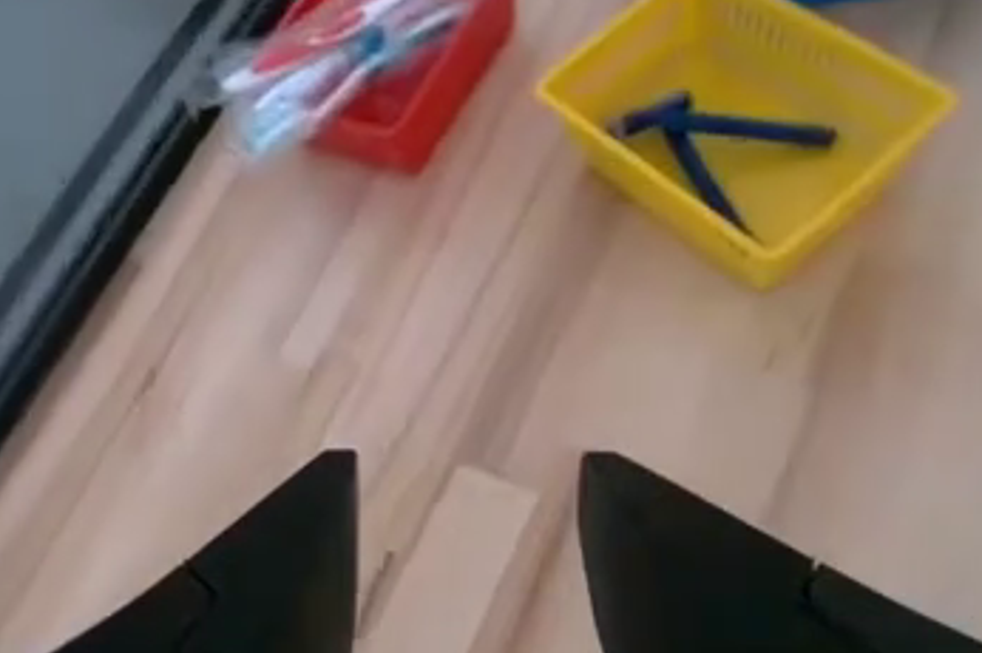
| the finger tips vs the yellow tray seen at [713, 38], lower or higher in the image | lower |
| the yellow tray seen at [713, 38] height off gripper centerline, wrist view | up by 4.1 cm |
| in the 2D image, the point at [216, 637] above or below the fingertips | below |
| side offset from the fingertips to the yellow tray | right by 15.8 cm |
